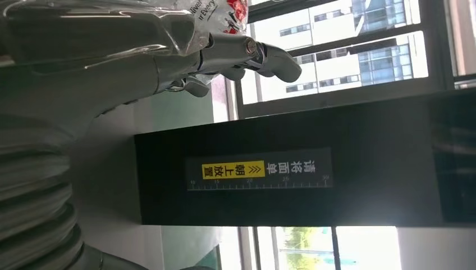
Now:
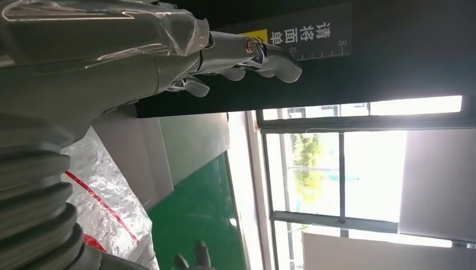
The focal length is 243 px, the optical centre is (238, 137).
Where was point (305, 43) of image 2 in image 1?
[295, 175]
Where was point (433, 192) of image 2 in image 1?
out of view
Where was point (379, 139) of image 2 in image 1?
hidden
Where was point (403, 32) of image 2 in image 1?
[373, 173]
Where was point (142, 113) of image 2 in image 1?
[145, 220]
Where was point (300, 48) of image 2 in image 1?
[291, 178]
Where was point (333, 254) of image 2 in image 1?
out of view
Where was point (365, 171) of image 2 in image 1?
[360, 254]
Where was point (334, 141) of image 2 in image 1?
hidden
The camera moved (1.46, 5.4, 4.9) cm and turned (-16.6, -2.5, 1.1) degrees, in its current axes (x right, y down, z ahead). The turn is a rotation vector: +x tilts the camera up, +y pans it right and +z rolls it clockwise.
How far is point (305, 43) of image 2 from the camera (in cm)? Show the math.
Match in image 1: (295, 175)
Lens distortion: small
Without the rotation = (295, 175) rotated by (16.6, 2.5, -1.1) degrees = (306, 103)
Shift in y = 103 - 43 = 60 px
Pixels from centre = 103 - 137 = -34 px
Depth = (focal length · move down - pixels from centre · move ahead) / shift = (243 · 5.4 - (-34) · 4.9) / 60 = (1312.2 - (-166.6)) / 60 = 1478.8 / 60 = 24.6 cm
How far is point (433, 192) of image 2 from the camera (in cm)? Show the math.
Match in image 1: out of view, so can't triangulate
Estimated depth ≈ 187.8 cm
